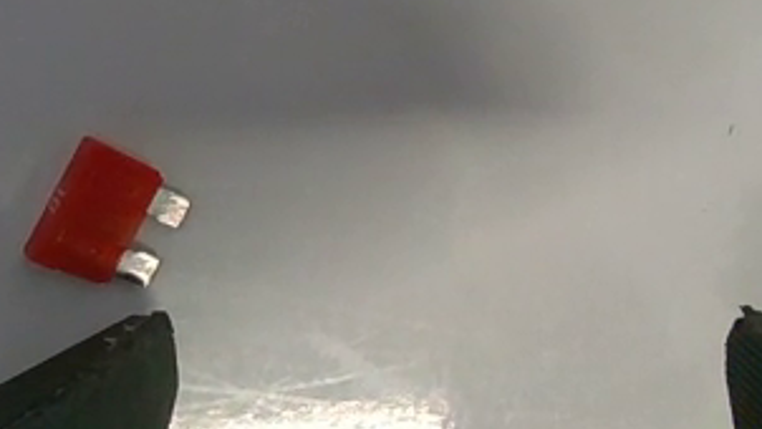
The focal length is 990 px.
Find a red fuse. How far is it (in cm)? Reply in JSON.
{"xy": [104, 195], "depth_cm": 14.1}
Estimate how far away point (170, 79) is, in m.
0.143
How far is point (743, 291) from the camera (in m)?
0.225
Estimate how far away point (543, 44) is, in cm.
17.7
